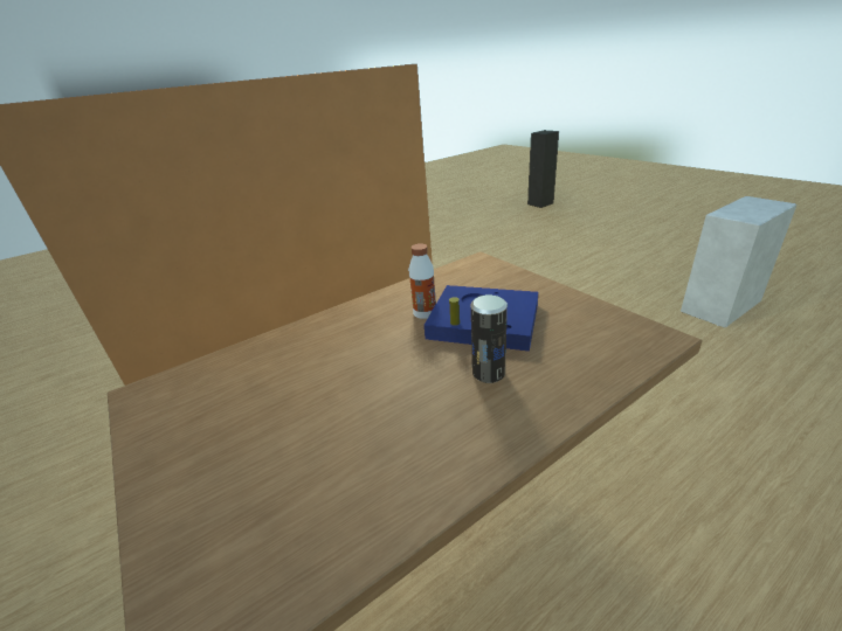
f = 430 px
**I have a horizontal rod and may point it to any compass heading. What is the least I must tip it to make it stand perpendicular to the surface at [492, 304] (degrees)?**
88 degrees

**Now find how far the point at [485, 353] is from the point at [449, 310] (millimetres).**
193 mm

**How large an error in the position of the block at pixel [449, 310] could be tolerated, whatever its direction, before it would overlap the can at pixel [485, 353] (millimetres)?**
50 mm

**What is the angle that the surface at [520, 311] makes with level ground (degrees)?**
0 degrees

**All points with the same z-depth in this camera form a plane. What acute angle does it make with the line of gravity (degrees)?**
31 degrees

